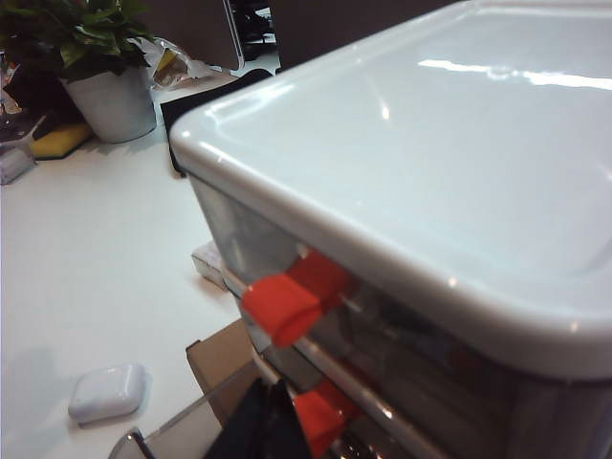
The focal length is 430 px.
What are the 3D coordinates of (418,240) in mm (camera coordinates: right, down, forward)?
(18, 2, 71)

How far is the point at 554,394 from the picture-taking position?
0.202 feet

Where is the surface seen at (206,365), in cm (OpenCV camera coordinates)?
(-6.2, 8.2, 25.8)

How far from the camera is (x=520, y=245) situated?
0.067 metres

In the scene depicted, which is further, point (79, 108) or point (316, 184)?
point (79, 108)

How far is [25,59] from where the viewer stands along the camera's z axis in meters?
0.755

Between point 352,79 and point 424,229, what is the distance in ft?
0.282

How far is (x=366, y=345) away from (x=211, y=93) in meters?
0.957

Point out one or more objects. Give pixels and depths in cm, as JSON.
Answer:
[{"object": "potted plant", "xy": [97, 57], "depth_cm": 74.3}, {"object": "case", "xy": [108, 392], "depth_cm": 34.3}]

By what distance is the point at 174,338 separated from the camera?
408 millimetres

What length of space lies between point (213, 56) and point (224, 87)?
265 mm

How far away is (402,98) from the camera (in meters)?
0.126

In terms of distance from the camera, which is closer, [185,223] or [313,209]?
[313,209]

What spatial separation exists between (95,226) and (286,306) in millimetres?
587

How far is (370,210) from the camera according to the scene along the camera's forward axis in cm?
8.1

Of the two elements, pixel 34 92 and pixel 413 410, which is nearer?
pixel 413 410

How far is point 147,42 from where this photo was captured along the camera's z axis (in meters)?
0.851

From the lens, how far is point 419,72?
0.461 feet
